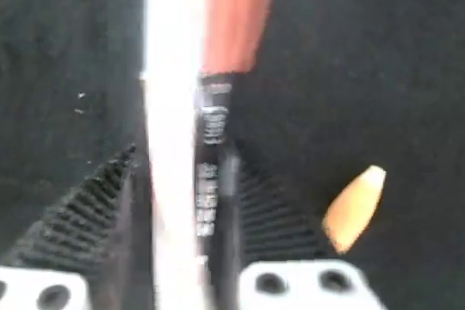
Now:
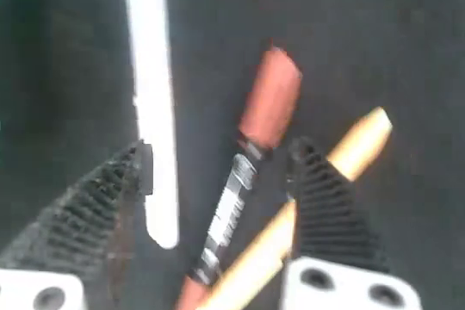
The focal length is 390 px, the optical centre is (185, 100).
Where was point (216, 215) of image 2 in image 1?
out of view
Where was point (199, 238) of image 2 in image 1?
out of view
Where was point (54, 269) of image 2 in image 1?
on the gripper
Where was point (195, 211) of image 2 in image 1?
out of view
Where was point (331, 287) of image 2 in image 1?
on the gripper
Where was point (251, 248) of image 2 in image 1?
out of view
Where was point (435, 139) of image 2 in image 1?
out of view
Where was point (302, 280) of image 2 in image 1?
on the gripper
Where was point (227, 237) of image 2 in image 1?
out of view
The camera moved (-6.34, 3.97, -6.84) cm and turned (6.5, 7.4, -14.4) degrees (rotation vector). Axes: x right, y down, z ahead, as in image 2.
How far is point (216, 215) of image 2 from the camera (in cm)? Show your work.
Same point in image 1: out of view, so can't triangulate
Depth by eye ≈ 19.5 cm
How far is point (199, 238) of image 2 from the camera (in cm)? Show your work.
Same point in image 1: out of view, so can't triangulate
Depth by eye ≈ 19.7 cm
